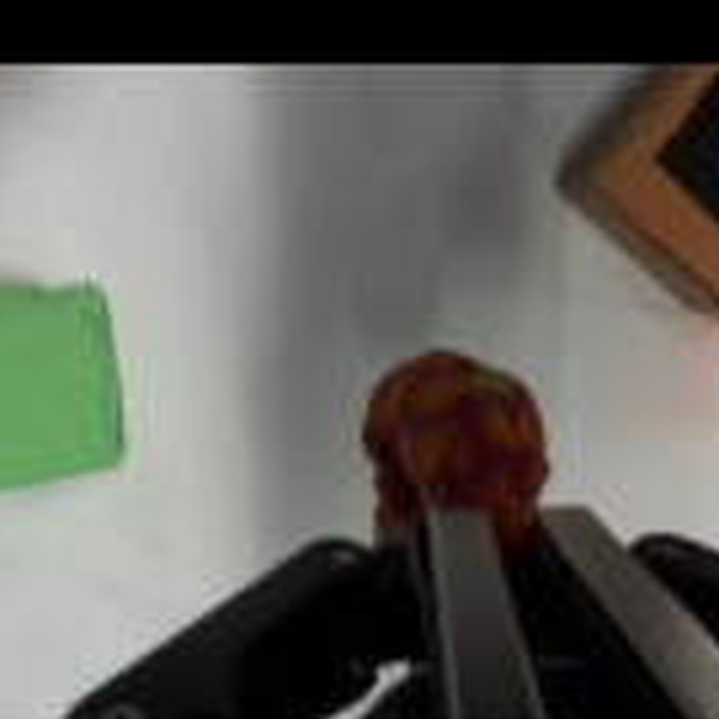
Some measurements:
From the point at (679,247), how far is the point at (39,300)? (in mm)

258 millimeters

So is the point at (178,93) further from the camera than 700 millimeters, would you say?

no

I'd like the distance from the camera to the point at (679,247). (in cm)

25.8 centimeters

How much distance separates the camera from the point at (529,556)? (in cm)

11.9 centimeters

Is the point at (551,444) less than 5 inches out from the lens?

no

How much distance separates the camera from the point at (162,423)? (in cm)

29.9 centimeters

